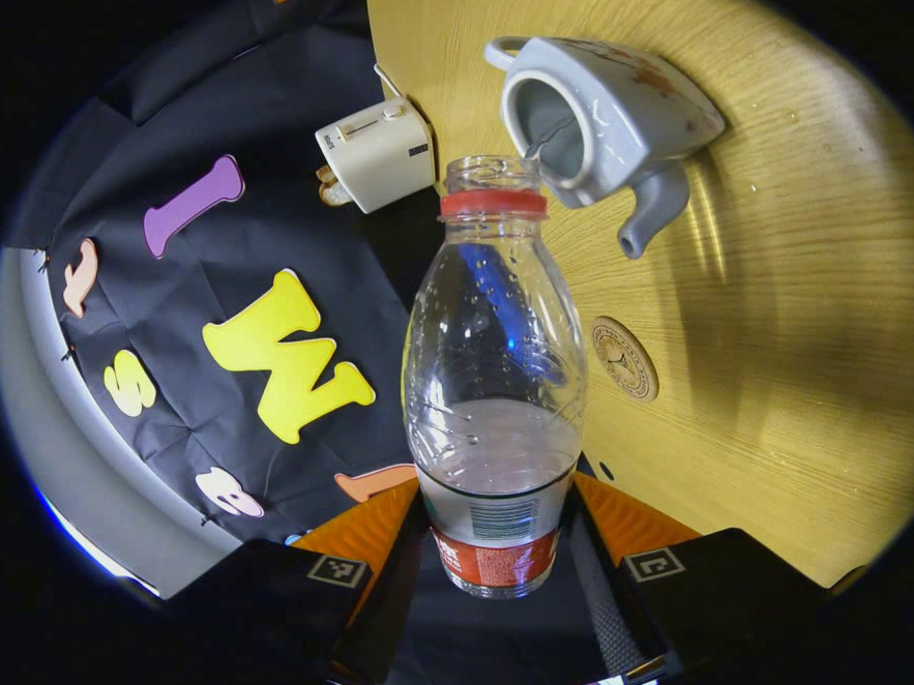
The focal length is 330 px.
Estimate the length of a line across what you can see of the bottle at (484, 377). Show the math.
True span ≈ 5.4 cm
Opposite edges: (402, 377), (586, 377)
Span in the image = 586 - 402 = 184 px
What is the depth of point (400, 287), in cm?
61.9
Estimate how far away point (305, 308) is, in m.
0.599
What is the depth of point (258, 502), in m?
0.632
